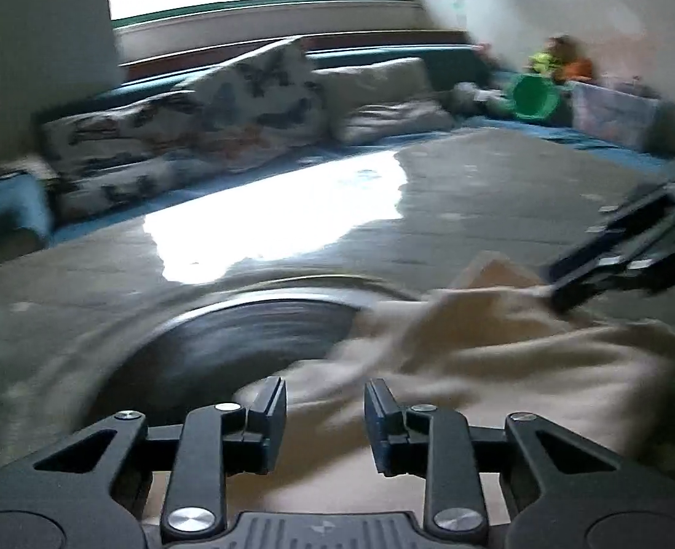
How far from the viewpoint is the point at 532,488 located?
7.0 cm

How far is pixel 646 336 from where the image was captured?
21.2 cm

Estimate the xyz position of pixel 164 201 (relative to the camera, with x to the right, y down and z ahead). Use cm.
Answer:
(-57.3, -24.3, 143.2)

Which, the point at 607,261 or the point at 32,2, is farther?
the point at 32,2

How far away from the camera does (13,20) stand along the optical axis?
1.294 meters

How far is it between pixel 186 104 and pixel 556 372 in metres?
1.729

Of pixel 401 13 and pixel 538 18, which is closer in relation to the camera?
pixel 538 18

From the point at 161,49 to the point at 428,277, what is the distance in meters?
2.443

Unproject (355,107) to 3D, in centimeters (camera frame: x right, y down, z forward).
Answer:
(8.0, -74.6, 195.5)

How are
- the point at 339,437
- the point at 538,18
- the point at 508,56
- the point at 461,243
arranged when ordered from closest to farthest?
1. the point at 339,437
2. the point at 461,243
3. the point at 538,18
4. the point at 508,56

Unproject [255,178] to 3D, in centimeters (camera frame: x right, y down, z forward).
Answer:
(-28.6, -33.7, 156.3)

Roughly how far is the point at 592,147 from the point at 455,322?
1.854 metres

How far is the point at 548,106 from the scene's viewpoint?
1986mm

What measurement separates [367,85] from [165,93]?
2.942ft

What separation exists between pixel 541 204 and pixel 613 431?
1.114 ft

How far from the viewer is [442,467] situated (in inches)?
3.13

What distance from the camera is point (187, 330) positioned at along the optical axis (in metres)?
0.312

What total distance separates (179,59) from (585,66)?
2053mm

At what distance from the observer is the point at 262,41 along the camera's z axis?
85.17 inches

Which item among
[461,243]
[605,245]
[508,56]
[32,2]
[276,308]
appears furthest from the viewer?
[508,56]

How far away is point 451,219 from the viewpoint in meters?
0.438

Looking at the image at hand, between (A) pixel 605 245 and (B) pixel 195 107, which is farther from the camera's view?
(B) pixel 195 107

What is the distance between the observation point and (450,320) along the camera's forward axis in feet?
0.830
